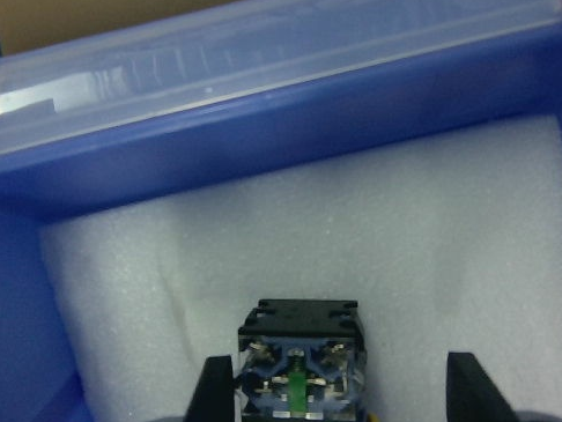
Is point (x=422, y=193) less than 10 cm from the camera? Answer yes or no.
=> no
Work out how far point (x=372, y=239) is from point (x=54, y=267). Round it. Tell me briefly.
=> Point (x=372, y=239) and point (x=54, y=267) are 10 cm apart.
depth from camera for point (x=372, y=239)
Round it. Use a full sentence.
=> The distance between the camera and point (x=372, y=239) comes out to 17 cm.
